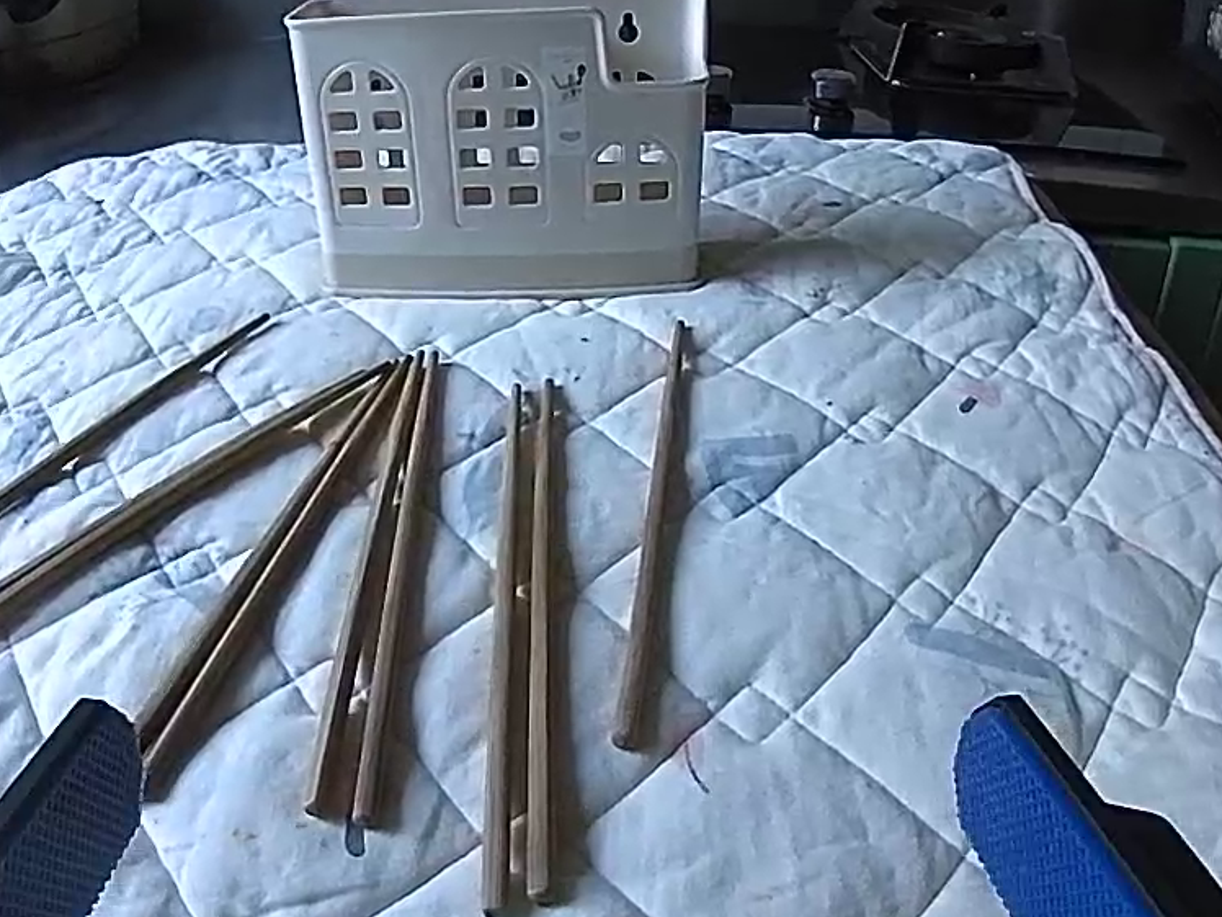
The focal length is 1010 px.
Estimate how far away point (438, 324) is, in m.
0.478
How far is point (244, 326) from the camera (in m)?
0.488
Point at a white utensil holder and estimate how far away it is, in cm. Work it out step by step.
Location: (492, 136)
Endpoints: (308, 143), (701, 137)
Span in pixels = √((701 - 308)² + (143 - 137)²) = 393 px
True span ≈ 19.0 cm
Depth = focal length · true span / span in pixels = 1010 · 19.0 / 393 = 48.8 cm
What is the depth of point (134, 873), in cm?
23.5
